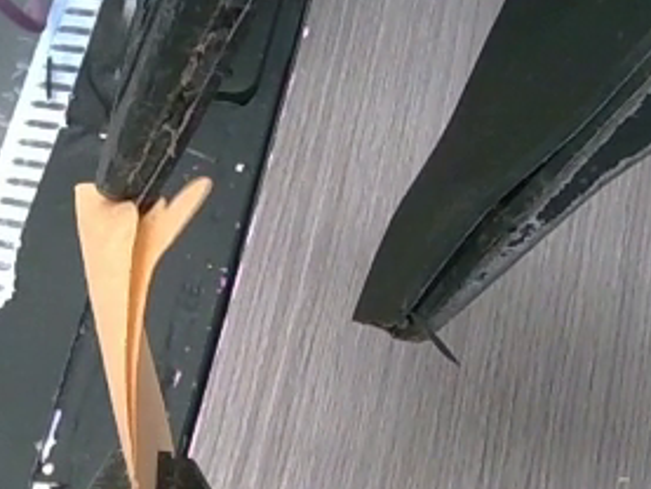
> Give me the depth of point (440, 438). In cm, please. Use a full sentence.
From the viewpoint of this photo, point (440, 438) is 38.7 cm away.
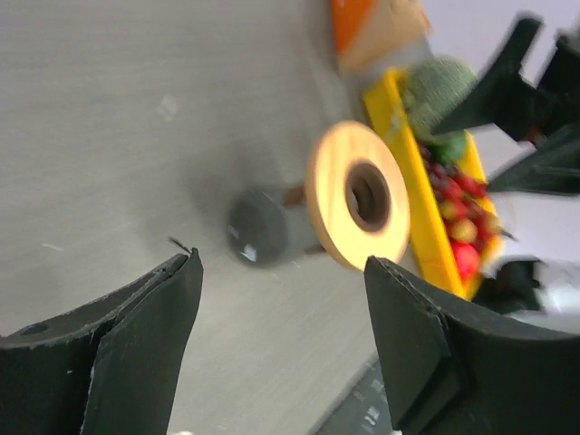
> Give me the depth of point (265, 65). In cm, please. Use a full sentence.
From the viewpoint of this photo, point (265, 65) is 42.9 cm away.
